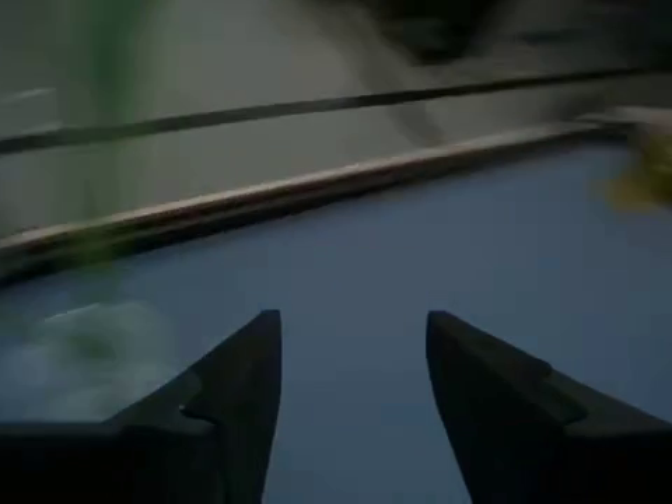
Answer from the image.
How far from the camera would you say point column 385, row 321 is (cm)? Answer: Approximately 36.3 centimetres
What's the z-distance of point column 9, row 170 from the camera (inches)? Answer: Approximately 51.2 inches
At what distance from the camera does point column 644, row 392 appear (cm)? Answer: Approximately 39.8 centimetres
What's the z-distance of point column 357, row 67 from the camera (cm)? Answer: Approximately 214.2 centimetres
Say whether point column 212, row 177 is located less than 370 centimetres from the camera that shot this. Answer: Yes
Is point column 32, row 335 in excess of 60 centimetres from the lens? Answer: No
